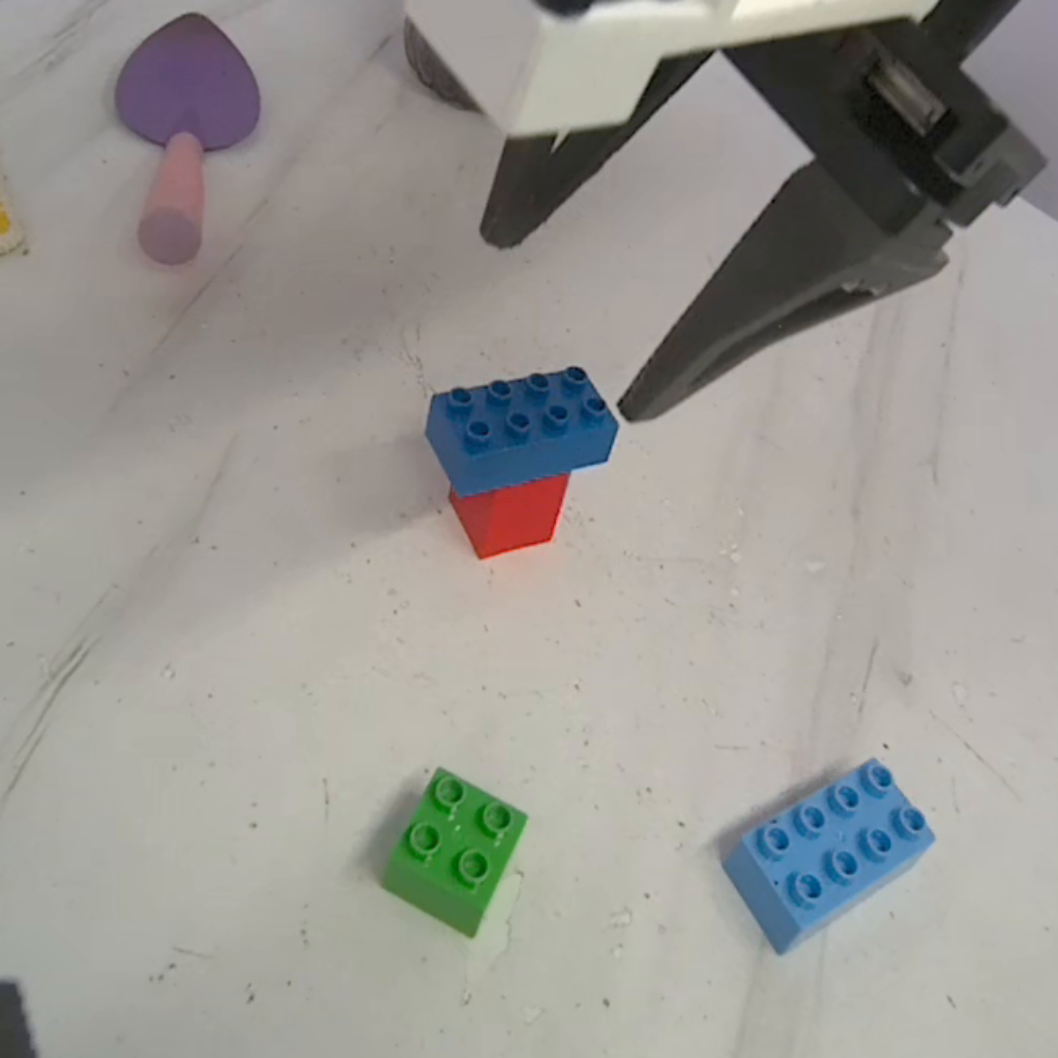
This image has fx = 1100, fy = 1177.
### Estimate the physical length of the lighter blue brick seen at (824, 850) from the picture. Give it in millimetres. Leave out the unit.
66

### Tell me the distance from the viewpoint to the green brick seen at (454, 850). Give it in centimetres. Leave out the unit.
32

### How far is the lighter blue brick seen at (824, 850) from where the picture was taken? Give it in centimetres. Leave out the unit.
35

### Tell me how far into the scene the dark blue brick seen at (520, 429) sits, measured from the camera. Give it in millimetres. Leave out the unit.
392

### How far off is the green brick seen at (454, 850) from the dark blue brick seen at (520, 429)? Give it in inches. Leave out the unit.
5

